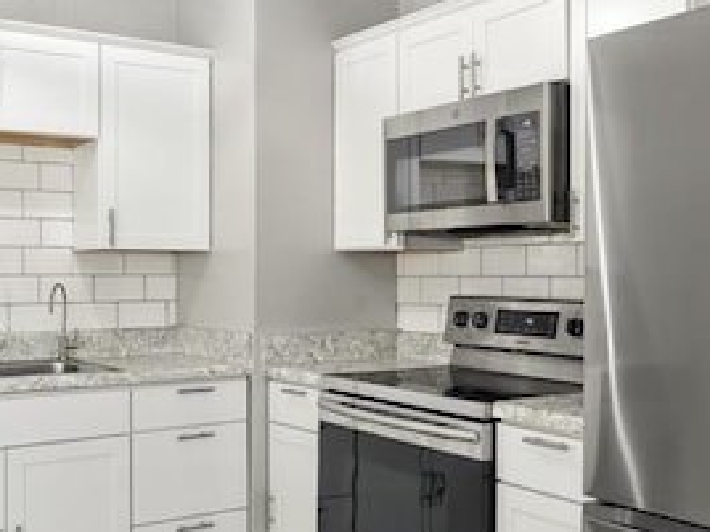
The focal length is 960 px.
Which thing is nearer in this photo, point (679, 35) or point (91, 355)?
point (679, 35)

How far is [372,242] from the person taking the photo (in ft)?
11.9

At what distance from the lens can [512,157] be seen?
2.92 meters

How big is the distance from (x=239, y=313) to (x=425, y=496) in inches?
46.4

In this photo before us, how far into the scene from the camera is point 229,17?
379 cm

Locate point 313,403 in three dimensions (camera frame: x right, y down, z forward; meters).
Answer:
(-0.15, 0.49, 3.37)

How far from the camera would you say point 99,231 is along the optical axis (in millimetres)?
3597

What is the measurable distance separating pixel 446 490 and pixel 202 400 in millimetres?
1128

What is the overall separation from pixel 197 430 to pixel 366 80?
145 cm

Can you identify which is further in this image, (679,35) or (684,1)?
(684,1)

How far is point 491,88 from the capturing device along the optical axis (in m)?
3.10

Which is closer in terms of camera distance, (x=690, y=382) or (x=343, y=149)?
(x=690, y=382)

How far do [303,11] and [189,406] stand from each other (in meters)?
1.58

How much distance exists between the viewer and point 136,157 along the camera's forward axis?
145 inches

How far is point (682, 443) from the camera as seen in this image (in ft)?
6.61

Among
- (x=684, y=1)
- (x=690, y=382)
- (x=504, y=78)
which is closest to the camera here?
(x=690, y=382)

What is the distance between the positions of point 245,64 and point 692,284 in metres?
2.16

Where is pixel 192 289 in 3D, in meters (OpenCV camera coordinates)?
(-0.69, 0.10, 3.99)

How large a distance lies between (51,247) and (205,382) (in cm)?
88

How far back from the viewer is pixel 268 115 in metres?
3.65

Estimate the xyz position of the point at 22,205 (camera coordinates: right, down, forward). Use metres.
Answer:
(-1.32, -0.24, 3.72)

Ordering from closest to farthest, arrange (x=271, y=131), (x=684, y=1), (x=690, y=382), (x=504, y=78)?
(x=690, y=382) → (x=684, y=1) → (x=504, y=78) → (x=271, y=131)

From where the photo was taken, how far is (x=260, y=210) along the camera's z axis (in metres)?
3.60
